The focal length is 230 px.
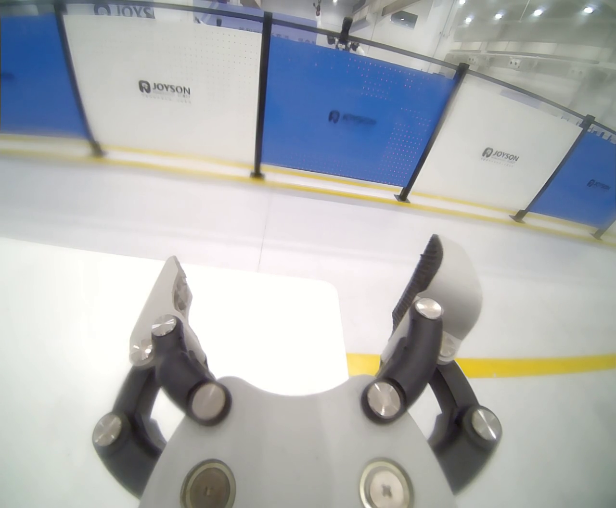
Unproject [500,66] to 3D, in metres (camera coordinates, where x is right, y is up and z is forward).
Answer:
(1.608, 1.470, 1.736)

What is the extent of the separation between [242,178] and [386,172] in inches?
52.42

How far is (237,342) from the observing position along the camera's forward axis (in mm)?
378

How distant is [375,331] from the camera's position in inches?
46.97

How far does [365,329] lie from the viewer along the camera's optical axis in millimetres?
1193

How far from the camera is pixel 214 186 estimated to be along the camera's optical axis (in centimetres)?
188.3

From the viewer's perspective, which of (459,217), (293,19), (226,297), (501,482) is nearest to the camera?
(226,297)

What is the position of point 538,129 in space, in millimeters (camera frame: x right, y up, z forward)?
(2055, 1023, 1871)

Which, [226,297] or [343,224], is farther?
[343,224]

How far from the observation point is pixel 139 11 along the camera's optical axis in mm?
1408

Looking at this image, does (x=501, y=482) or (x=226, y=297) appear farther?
(x=501, y=482)

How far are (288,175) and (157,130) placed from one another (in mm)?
1189

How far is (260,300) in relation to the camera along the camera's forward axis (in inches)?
17.51

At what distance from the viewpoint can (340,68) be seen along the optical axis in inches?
65.27

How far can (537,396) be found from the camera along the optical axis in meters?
1.088

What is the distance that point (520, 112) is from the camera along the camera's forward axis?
5.908ft

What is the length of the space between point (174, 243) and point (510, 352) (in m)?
2.054

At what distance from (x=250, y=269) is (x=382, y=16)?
6.899 feet

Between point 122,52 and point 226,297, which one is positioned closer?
point 226,297

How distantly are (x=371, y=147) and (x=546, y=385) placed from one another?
1983 millimetres

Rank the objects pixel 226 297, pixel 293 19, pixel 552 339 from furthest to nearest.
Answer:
pixel 293 19, pixel 552 339, pixel 226 297

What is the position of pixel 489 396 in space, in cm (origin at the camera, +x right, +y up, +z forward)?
(90.4, -73.4, 106.5)

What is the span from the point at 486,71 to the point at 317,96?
1418mm
